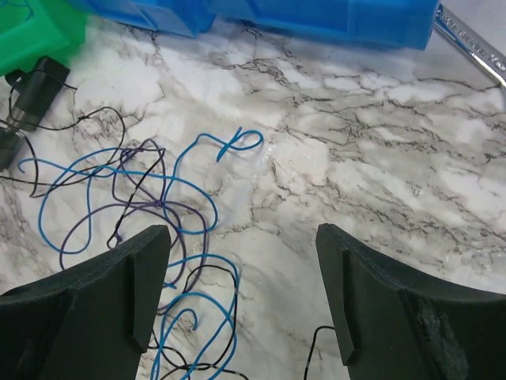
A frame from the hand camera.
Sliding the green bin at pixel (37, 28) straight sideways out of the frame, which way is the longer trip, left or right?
Right
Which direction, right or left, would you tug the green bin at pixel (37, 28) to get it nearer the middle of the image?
Right
